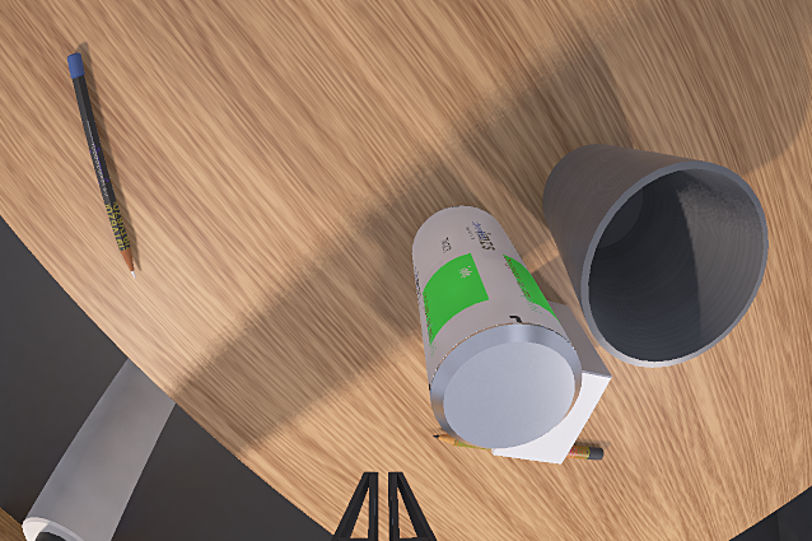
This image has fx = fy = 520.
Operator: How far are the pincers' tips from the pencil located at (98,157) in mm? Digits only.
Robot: 235
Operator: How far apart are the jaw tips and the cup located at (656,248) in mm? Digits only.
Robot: 203
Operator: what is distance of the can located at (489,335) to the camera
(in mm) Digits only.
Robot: 158
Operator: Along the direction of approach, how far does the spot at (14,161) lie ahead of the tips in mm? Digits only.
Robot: 172
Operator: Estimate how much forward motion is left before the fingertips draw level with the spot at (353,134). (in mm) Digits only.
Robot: 170
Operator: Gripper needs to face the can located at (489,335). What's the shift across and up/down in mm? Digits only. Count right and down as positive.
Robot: [33, -21]
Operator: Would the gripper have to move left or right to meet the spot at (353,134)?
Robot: left
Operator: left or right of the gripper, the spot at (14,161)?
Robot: left
